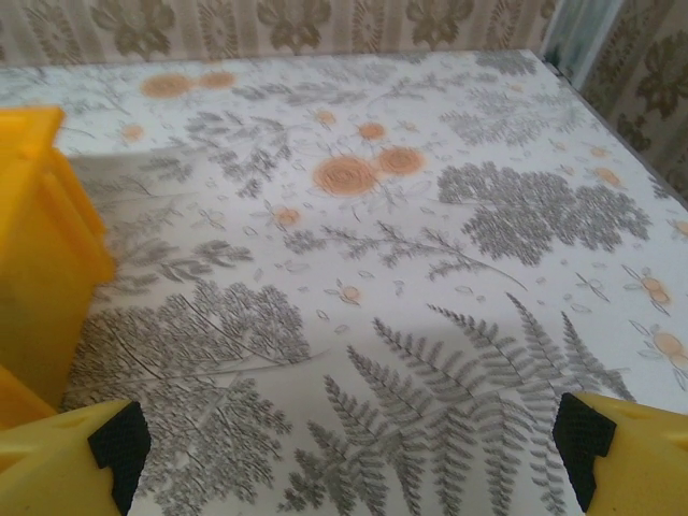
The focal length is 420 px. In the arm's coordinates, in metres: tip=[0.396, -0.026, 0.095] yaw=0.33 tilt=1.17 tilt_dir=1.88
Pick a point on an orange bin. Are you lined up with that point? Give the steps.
Orange bin: at (56, 258)
Spot straight below the gripper: (344, 500)
Error right in the picture ≈ -0.121 m
Error up in the picture ≈ 0.083 m
Picture right, in the arm's axes = (cos(yaw), sin(yaw)) = (cos(0.33), sin(0.33)) = (0.946, 0.324)
Picture up, in the arm's axes = (-sin(yaw), cos(yaw)) = (-0.324, 0.946)
Move = error right × picture right + error up × picture up = -0.121 × (0.946, 0.324) + 0.083 × (-0.324, 0.946) = (-0.141, 0.039) m
Target = tip + move = (0.396, -0.026) + (-0.141, 0.039) = (0.255, 0.013) m
Length of the move = √((-0.141)² + 0.039²) = 0.146 m
Lined up (within 0.02 m)? 0.146 ≥ 0.02, so no
